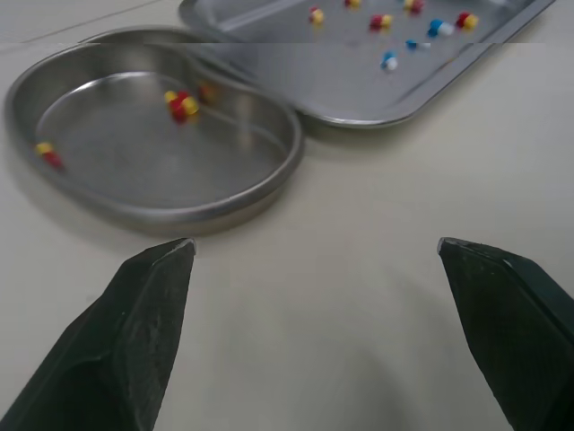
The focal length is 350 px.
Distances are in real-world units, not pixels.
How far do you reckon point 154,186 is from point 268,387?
0.103 m.
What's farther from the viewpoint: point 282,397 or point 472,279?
Point 282,397.
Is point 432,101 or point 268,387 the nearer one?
Point 268,387.
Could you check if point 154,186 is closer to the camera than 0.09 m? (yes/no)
No.
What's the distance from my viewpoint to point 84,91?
0.209 m.
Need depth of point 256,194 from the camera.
0.150 m.
